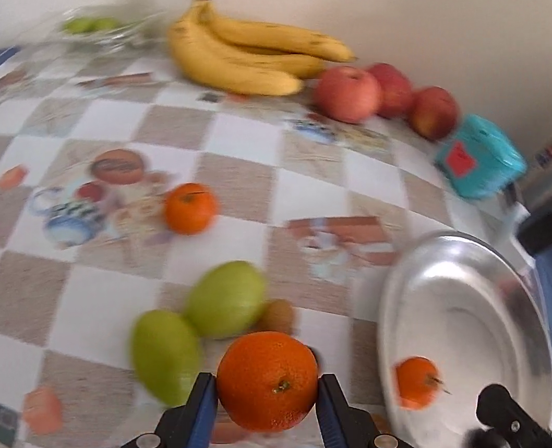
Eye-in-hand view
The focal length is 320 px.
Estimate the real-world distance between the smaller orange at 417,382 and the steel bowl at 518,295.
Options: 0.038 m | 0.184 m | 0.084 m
0.184 m
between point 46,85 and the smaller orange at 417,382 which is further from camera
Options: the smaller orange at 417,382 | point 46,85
point 46,85
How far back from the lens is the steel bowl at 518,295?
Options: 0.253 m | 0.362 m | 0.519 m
0.253 m
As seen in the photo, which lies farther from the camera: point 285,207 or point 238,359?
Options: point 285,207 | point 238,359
point 285,207
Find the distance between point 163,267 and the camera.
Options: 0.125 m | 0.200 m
0.200 m
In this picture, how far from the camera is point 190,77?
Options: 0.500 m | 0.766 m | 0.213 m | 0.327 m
0.327 m
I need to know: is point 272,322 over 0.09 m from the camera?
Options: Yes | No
Yes
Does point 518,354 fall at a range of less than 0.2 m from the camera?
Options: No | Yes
No
